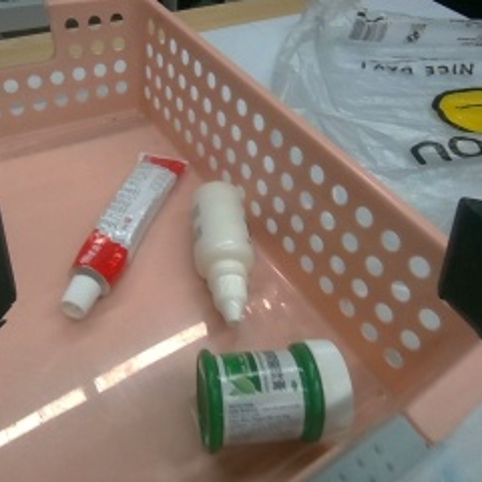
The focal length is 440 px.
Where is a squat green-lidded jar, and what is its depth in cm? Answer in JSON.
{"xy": [272, 394], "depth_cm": 16.0}
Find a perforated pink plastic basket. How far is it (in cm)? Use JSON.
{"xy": [342, 211], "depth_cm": 19.3}
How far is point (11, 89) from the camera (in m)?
0.279
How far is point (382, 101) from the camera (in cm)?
38.2
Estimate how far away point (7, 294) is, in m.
0.083
